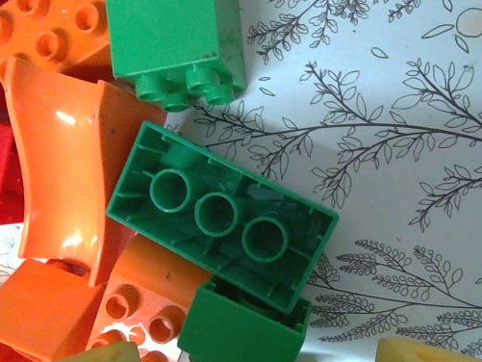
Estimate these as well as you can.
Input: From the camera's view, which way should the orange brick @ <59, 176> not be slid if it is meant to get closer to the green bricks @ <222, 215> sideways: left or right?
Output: Left.
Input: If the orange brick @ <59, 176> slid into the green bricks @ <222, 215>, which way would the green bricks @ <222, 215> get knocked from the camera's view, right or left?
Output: Right.
